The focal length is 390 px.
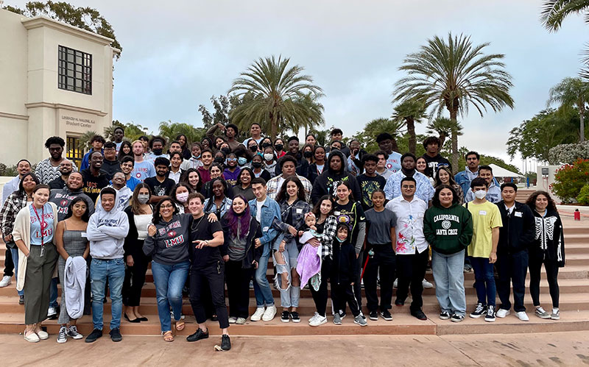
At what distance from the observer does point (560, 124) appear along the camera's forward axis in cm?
3728

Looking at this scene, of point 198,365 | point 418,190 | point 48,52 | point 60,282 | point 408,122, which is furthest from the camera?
point 48,52

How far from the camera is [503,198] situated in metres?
5.97

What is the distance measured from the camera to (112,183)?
6598 millimetres

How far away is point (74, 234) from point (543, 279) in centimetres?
780

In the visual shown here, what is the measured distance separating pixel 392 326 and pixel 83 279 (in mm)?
4276

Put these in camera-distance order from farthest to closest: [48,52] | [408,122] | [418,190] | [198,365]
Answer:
[48,52] → [408,122] → [418,190] → [198,365]

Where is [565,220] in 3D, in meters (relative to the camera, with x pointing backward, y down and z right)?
(-11.16, 1.05, 7.71)

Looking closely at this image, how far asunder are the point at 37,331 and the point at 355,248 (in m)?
4.49

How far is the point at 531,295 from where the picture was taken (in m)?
6.00

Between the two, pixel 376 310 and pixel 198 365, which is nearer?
pixel 198 365

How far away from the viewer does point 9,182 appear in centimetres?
645

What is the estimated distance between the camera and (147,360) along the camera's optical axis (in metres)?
4.62

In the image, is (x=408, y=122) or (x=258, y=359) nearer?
(x=258, y=359)

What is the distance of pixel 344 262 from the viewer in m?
5.46

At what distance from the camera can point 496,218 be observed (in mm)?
5727

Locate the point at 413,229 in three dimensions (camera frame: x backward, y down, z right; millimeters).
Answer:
(-5816, 689, 1766)

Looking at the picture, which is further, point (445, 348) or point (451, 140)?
point (451, 140)

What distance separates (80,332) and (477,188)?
6130mm

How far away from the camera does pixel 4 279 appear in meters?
6.60

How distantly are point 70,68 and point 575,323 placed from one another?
27197 mm

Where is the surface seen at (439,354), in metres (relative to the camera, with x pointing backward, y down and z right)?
(-4.86, 2.12, 1.81)

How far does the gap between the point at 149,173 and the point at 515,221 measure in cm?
622
